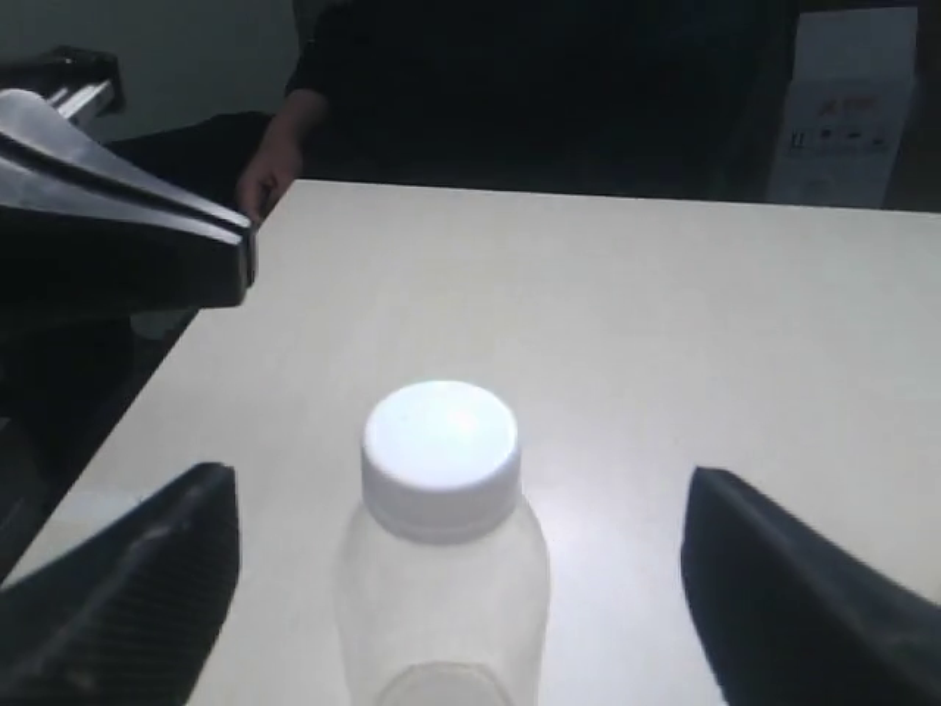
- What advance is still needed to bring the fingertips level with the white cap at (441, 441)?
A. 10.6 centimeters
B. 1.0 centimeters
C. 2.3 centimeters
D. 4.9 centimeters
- D
